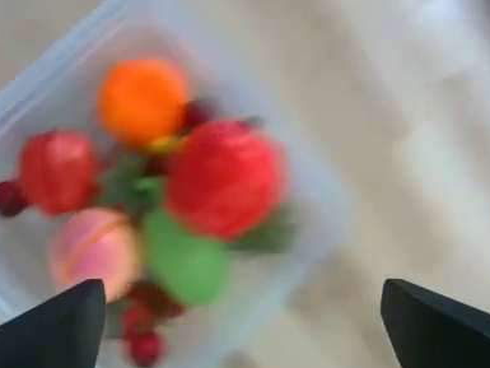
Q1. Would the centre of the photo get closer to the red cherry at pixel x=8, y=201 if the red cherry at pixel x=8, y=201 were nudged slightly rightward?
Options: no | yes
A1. yes

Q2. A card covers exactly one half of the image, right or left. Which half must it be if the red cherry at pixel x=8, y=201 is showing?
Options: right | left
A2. right

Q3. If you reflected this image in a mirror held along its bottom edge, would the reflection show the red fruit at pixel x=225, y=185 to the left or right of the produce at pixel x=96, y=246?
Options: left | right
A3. right

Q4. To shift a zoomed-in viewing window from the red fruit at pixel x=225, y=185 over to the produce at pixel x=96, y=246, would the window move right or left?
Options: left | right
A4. left

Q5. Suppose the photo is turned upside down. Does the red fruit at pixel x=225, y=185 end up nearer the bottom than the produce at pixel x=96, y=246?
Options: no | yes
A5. yes

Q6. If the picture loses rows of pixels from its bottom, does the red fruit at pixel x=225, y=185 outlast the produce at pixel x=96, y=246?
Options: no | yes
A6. yes

